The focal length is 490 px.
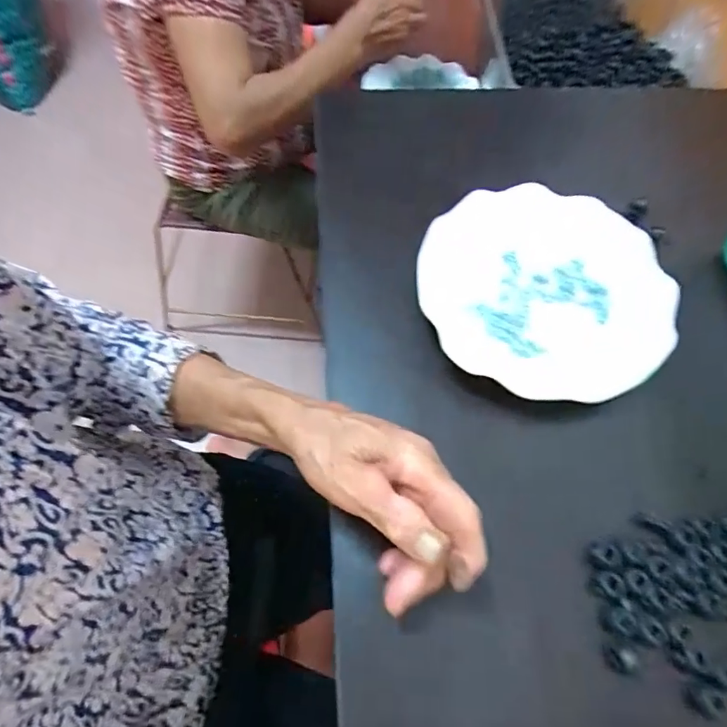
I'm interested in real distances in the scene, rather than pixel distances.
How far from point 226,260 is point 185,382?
66.2cm

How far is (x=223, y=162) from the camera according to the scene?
765 mm

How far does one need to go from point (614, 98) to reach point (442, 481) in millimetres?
457

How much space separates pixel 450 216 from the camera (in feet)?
1.269

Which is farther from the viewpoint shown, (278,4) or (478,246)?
(278,4)

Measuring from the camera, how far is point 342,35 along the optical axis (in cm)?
62.8

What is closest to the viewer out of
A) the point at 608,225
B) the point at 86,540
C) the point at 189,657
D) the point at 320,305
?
the point at 86,540

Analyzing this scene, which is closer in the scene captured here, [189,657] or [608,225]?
[189,657]

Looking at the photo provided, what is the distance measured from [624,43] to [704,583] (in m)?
0.825

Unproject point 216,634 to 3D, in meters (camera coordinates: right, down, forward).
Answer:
(-0.112, 0.208, 0.372)

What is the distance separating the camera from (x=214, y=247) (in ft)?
3.022

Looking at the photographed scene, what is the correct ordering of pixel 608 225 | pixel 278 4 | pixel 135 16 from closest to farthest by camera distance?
pixel 608 225 < pixel 135 16 < pixel 278 4

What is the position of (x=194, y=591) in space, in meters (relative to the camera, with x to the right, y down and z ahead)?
(-0.135, 0.182, 0.387)

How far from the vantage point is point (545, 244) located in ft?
1.299

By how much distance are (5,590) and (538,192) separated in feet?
1.363

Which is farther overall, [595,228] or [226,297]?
[226,297]

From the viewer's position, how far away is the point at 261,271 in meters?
0.957

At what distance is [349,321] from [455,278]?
0.656m

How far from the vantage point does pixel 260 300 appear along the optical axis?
1020 mm

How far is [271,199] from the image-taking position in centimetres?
82.7

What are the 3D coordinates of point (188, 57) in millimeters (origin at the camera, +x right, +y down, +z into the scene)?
(-209, -365, 579)

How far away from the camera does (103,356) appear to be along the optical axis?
34.8 cm

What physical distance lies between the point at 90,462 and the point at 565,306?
0.341 meters
